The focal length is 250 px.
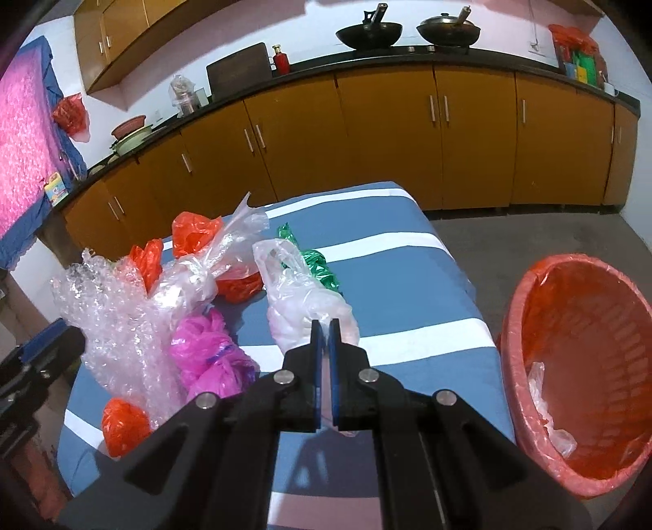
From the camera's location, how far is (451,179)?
3.093 feet

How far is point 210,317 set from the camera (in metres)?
0.200

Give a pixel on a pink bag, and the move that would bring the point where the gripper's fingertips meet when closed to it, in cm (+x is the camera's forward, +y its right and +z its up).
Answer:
(204, 355), offset (2.3, -8.5, -2.6)

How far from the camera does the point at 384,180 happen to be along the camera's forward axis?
3.288ft

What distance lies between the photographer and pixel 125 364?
0.385 feet

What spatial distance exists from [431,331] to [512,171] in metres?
1.113

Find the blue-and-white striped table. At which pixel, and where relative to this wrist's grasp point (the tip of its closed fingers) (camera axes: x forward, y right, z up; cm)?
(391,252), offset (13.8, 7.2, 5.1)

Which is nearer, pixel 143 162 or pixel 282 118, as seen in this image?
pixel 282 118

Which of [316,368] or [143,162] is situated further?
[143,162]

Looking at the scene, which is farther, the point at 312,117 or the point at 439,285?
the point at 312,117

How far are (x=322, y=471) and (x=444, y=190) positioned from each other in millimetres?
1115

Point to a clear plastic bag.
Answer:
(294,293)

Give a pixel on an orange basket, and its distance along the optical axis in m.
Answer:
(514, 326), 0.163 m

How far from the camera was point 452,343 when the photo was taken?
0.173 m

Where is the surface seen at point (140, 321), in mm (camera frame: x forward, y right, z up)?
(137, -128, -39)

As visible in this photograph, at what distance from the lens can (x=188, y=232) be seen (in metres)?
0.244

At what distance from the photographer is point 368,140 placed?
0.895 metres

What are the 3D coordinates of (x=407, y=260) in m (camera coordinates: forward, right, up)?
(0.254, 0.087, 0.006)

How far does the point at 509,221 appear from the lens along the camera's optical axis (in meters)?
0.972

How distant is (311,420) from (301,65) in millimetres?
1588

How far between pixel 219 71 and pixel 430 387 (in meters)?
1.759
